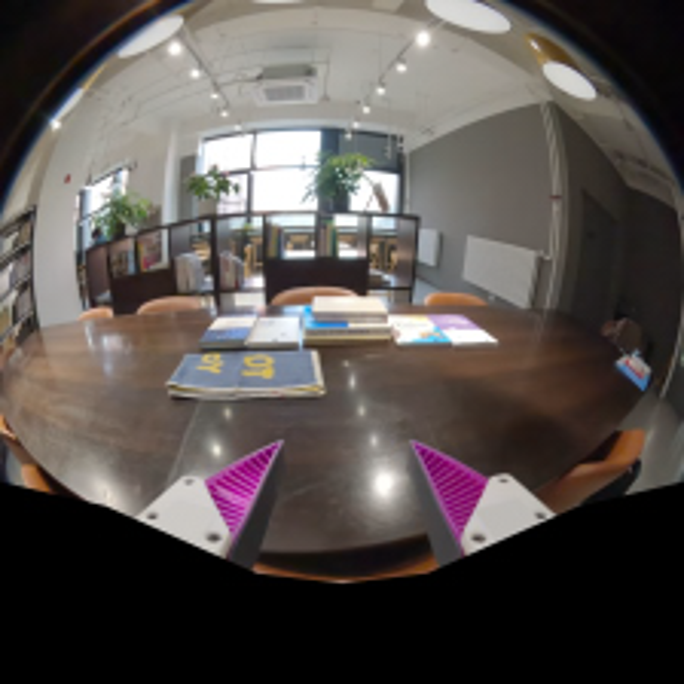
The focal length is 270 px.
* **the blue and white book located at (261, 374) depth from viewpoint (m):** 0.589
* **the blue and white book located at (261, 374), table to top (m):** 0.025
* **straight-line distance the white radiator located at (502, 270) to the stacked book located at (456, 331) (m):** 2.659
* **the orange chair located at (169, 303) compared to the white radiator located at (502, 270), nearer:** orange chair
